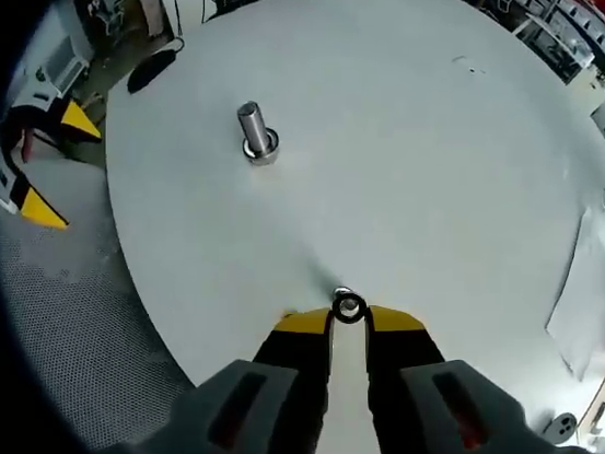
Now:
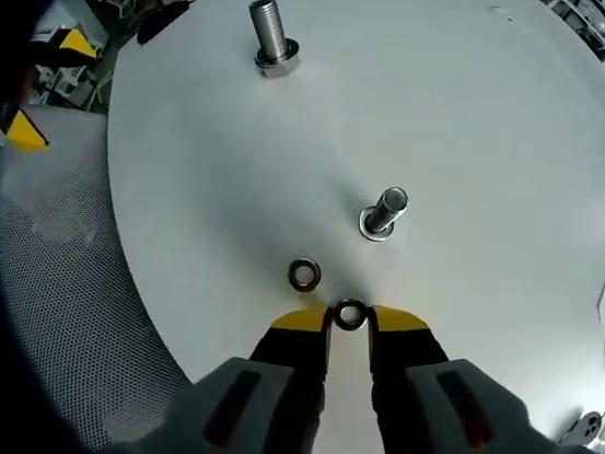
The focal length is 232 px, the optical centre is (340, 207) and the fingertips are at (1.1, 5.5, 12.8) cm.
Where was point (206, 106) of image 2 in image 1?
[202, 186]
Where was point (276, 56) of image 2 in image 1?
[260, 150]
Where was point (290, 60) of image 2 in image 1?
[272, 153]
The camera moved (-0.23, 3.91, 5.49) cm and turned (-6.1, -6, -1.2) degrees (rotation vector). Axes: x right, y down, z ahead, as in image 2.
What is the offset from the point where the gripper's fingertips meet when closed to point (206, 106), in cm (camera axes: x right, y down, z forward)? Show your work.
In image 1: (202, 186)
Lens distortion: too large to triangulate
Estimated depth ≈ 15.8 cm
Right of the camera ≈ -11.3 cm
Down from the camera ≈ -8.5 cm
Offset = (right, down, depth) − fingertips = (-11.3, -8.5, 15.8) − (1.1, 5.5, 12.8) = (-12.4, -14.0, 3.0) cm
If I closed now, would that point be between the fingertips? no
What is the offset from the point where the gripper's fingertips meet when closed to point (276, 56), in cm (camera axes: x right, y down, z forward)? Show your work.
In image 1: (260, 150)
Lens distortion: too large to triangulate
Estimated depth ≈ 14.5 cm
Right of the camera ≈ -4.9 cm
Down from the camera ≈ -11.6 cm
Offset = (right, down, depth) − fingertips = (-4.9, -11.6, 14.5) − (1.1, 5.5, 12.8) = (-6.0, -17.1, 1.7) cm
If I closed now, would that point be between the fingertips? no
